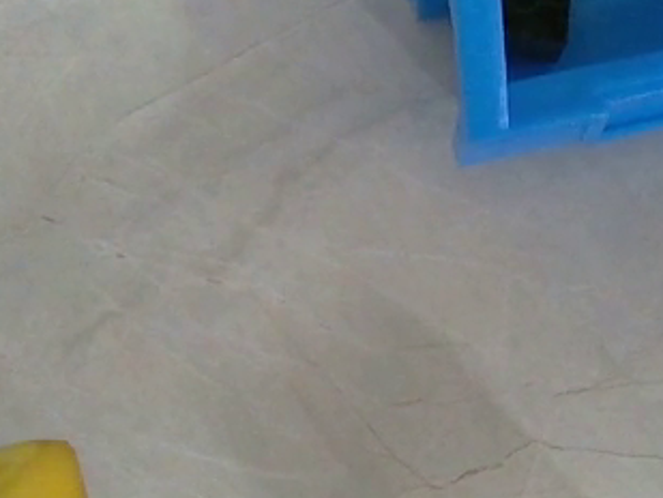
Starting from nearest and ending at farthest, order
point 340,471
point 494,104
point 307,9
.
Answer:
point 494,104, point 340,471, point 307,9

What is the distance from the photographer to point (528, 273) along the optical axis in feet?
0.909

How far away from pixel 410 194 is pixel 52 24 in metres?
0.141

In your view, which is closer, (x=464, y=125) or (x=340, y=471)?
(x=464, y=125)

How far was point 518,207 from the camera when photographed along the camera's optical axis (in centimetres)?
28.0

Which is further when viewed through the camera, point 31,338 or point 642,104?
point 31,338

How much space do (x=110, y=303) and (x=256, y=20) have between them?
0.109m

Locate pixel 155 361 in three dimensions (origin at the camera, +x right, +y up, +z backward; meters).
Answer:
(-0.056, -0.036, -0.282)

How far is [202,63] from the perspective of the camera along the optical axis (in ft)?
0.971

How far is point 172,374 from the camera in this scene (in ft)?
0.923

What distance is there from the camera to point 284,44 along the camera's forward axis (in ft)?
0.968

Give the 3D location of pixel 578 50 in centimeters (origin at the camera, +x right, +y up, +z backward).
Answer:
(8.6, 6.9, -28.2)

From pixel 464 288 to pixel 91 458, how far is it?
0.426 ft

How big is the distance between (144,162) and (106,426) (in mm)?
87

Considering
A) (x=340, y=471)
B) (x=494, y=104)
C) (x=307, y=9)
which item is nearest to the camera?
(x=494, y=104)

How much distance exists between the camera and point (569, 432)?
0.882ft

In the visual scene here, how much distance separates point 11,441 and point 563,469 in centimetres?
17.4

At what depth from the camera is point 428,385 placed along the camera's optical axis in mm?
275

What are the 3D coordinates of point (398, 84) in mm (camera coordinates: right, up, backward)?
(23, 57, -290)

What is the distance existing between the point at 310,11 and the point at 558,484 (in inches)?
7.06

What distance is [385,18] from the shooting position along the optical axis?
29.4 centimetres

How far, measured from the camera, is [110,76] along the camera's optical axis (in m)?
0.298

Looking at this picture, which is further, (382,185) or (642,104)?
(382,185)
